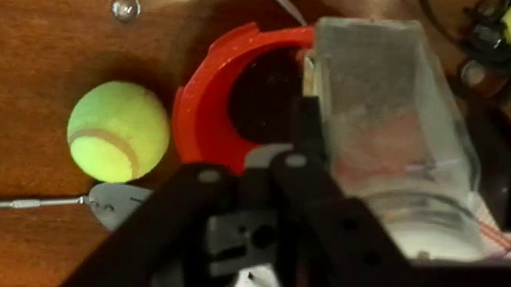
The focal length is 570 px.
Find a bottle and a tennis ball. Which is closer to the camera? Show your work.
Bottle: at (384, 77), depth ≈ 17.6 cm
Tennis ball: at (117, 133), depth ≈ 34.1 cm
Comparison: 17.6 < 34.1
Closer: bottle
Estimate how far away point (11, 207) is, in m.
0.416
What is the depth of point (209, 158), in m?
0.383
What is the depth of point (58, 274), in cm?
44.1
